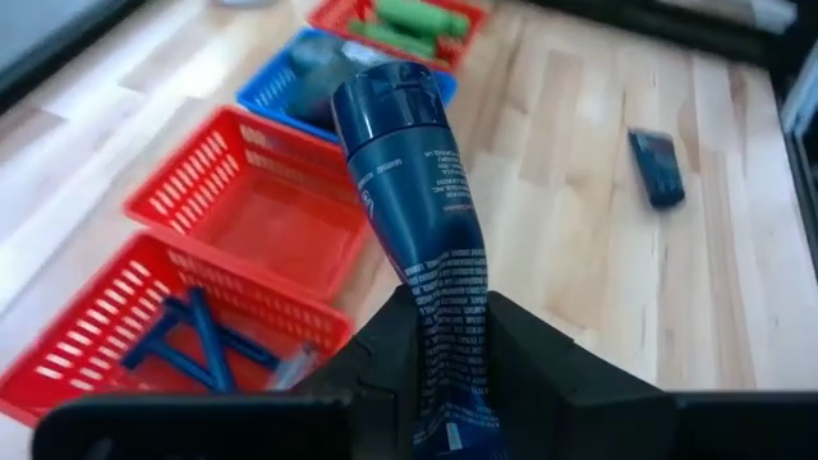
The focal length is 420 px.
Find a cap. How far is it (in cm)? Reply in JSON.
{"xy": [387, 101], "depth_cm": 9.4}
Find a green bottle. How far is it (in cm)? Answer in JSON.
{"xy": [418, 46], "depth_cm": 43.0}
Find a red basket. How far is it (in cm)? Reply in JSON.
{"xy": [251, 192], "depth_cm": 34.5}
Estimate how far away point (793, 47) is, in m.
0.492
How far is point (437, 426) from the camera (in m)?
0.089
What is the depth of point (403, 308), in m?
0.091
